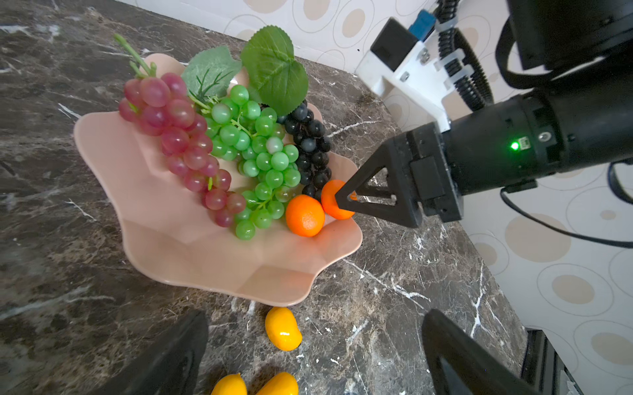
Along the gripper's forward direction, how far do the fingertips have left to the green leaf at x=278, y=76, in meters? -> 0.197 meters.
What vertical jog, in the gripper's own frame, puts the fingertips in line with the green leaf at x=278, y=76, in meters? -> 0.090 meters up.
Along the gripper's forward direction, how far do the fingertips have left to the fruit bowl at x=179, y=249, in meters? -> 0.073 meters.
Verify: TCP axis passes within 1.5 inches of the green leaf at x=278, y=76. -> Nope.
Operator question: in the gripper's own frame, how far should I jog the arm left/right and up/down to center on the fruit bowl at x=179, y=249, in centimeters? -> 10.0 centimeters to the left, 2.0 centimeters down.
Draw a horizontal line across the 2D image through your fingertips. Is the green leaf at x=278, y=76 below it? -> Nope.
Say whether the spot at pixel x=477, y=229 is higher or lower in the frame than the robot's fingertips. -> Higher.
